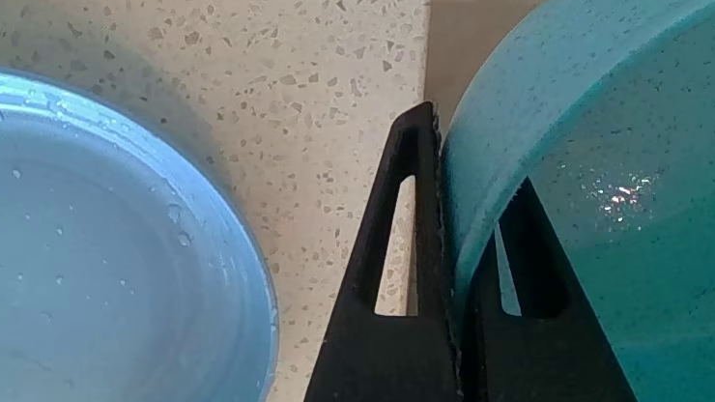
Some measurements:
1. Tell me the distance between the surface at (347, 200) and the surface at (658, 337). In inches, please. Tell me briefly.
Between the surface at (347, 200) and the surface at (658, 337), the distance is 5.4 in.
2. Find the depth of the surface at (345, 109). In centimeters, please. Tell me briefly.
The surface at (345, 109) is at a depth of 24.6 cm.
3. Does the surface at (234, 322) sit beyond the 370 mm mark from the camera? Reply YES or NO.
NO.
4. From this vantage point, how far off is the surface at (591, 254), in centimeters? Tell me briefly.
The camera is separated from the surface at (591, 254) by 15.7 cm.
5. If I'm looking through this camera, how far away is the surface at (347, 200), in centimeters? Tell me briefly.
The surface at (347, 200) sits 26.2 cm from the camera.
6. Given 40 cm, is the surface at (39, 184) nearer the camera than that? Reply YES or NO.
YES.
